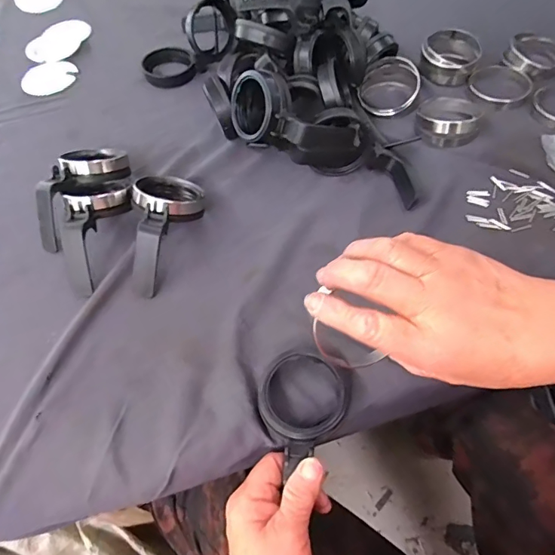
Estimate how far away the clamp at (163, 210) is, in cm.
43.7
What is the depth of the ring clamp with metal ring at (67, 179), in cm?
47.6
